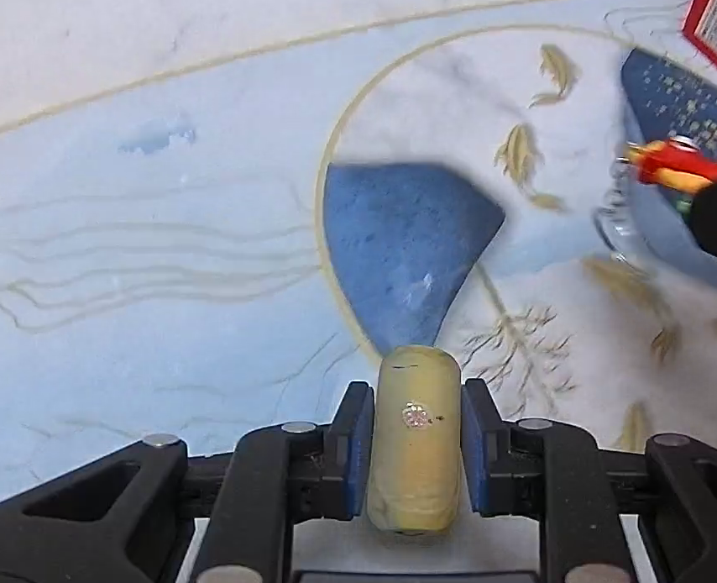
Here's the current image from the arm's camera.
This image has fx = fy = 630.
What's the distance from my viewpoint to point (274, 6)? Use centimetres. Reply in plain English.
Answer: Point (274, 6) lies at roughly 30.9 centimetres from the camera.
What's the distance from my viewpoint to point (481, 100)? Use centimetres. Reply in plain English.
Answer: Point (481, 100) lies at roughly 27.5 centimetres from the camera.
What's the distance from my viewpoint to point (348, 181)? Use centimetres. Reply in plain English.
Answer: Point (348, 181) lies at roughly 24.7 centimetres from the camera.
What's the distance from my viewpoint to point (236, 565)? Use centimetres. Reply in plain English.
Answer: Point (236, 565) lies at roughly 6.8 centimetres from the camera.
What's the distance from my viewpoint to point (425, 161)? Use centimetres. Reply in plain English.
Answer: Point (425, 161) lies at roughly 25.4 centimetres from the camera.
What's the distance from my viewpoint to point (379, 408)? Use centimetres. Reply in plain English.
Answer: Point (379, 408) lies at roughly 15.2 centimetres from the camera.
